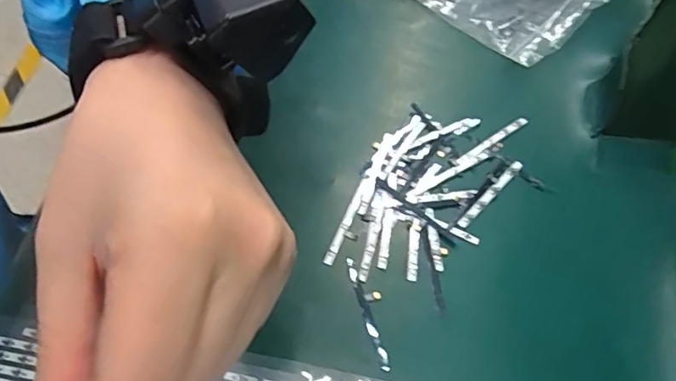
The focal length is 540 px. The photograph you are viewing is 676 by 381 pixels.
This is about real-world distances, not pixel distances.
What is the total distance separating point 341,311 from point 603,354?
0.14 metres

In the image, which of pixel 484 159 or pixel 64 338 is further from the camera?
pixel 484 159

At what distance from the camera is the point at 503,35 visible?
1.272 feet

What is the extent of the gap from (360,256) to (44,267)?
174mm

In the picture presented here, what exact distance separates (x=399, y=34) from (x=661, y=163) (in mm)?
191

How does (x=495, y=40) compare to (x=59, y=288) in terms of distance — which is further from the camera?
(x=495, y=40)

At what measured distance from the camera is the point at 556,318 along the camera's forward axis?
28.1 centimetres

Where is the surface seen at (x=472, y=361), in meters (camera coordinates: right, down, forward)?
(0.069, 0.088, 0.272)

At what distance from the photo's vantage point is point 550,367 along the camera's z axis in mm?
267

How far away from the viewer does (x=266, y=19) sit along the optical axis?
0.561ft

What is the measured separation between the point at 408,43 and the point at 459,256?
0.539ft

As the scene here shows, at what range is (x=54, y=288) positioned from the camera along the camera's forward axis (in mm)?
154

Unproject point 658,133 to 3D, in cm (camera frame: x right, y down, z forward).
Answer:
(19.8, -3.5, 33.3)

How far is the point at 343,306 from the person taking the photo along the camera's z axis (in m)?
0.29

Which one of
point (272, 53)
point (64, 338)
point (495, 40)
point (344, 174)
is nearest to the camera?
point (64, 338)

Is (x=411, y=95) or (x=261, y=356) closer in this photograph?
(x=261, y=356)

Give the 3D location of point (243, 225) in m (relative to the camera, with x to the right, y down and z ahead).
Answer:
(-0.025, 0.009, 0.144)

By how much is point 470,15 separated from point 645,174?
16.4 centimetres

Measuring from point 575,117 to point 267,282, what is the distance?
10.46 inches

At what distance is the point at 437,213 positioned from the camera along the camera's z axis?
0.31 meters

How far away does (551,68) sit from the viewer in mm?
372

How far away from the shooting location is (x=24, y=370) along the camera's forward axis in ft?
0.87

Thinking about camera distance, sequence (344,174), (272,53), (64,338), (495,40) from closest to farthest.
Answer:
(64,338)
(272,53)
(344,174)
(495,40)
